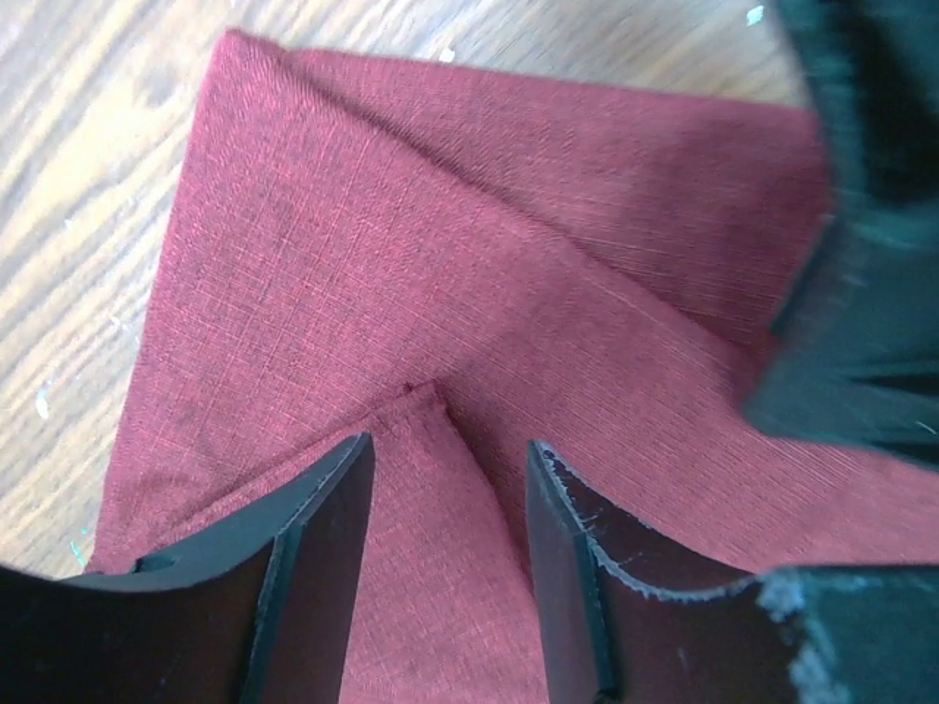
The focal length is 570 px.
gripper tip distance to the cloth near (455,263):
0.060 m
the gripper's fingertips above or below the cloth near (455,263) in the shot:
below
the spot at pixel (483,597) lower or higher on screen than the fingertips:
lower
